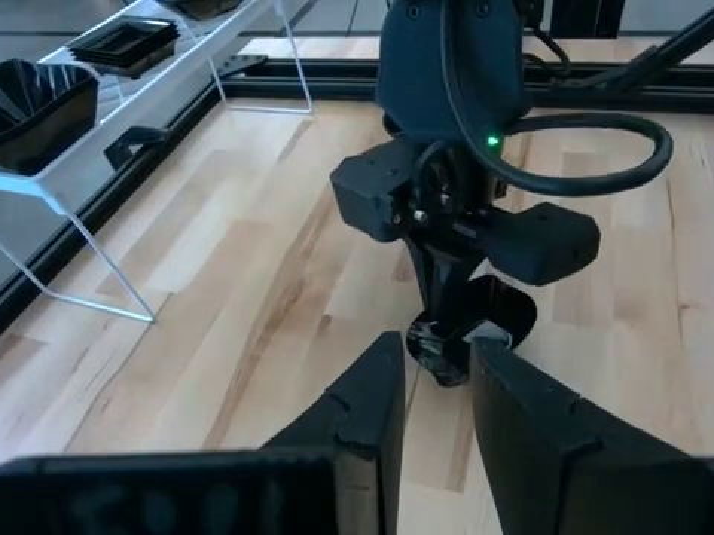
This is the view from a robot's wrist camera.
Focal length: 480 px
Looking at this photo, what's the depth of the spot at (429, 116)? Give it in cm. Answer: ~21 centimetres
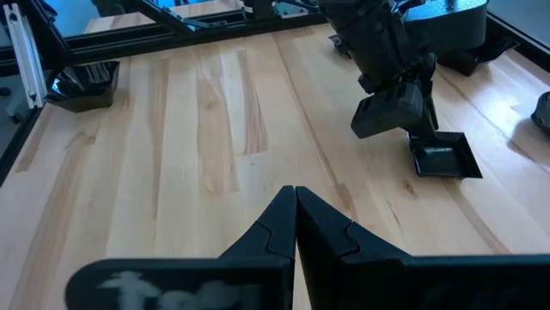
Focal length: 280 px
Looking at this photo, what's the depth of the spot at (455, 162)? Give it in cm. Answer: ~29 centimetres
